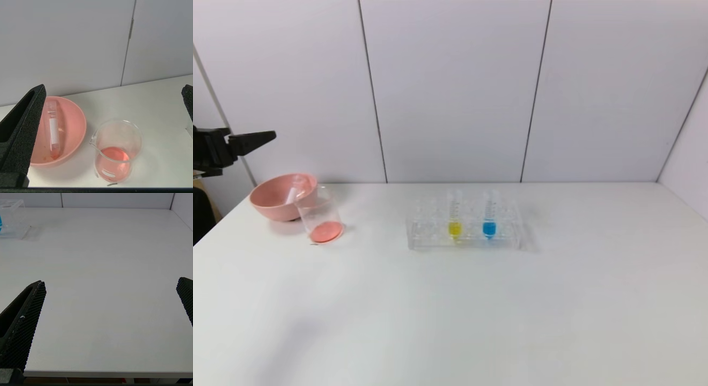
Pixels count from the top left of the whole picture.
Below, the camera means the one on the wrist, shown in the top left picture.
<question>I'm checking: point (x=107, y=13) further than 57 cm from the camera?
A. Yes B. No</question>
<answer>B.</answer>
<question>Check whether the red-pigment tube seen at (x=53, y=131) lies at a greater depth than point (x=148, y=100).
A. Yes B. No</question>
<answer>B.</answer>
